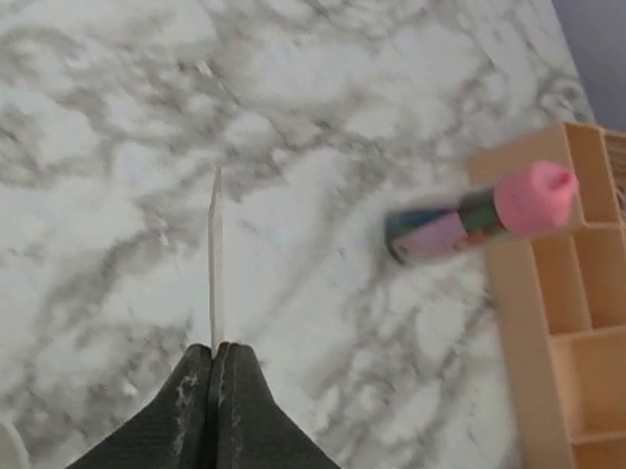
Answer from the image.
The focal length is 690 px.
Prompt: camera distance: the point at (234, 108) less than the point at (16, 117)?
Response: No

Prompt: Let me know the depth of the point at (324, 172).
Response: 0.487 m

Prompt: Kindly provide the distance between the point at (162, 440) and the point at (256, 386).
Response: 0.027 m

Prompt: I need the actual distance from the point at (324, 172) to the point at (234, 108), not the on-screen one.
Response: 0.081 m

